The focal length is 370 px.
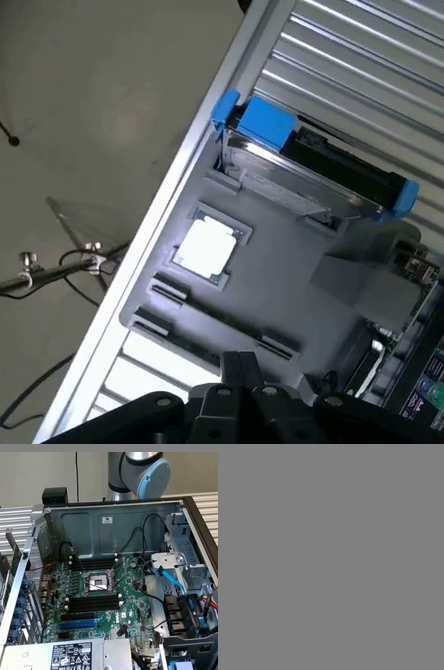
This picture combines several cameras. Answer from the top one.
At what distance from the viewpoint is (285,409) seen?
0.097m

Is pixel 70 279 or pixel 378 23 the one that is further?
pixel 70 279

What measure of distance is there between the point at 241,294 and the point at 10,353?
119.7 centimetres

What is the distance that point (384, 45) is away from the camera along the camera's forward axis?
350mm

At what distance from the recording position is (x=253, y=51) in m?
0.352

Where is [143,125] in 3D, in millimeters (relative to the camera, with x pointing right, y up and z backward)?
(-261, 323, -1210)

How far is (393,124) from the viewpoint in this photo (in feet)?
1.146

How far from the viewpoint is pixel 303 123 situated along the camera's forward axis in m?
0.351

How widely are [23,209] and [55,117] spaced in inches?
13.04

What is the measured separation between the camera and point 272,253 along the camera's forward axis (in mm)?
338

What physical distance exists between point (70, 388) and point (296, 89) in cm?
36.2

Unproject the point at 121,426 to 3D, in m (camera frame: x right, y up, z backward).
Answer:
(-0.025, -0.050, -0.087)

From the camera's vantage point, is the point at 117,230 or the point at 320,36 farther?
the point at 117,230

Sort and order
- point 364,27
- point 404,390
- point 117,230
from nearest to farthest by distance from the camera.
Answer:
point 404,390
point 364,27
point 117,230

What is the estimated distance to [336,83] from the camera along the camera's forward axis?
351 millimetres

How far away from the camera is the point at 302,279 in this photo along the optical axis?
338 mm

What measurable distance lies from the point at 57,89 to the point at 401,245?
125.1cm

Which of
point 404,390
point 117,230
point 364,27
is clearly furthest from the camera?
point 117,230

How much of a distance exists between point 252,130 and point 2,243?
1270 mm

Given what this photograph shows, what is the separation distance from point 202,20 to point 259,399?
1.331 meters

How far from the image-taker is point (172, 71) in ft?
3.988

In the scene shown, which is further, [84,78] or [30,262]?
[84,78]

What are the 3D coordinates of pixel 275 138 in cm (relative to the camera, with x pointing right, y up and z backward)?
(2.8, 4.3, -18.8)
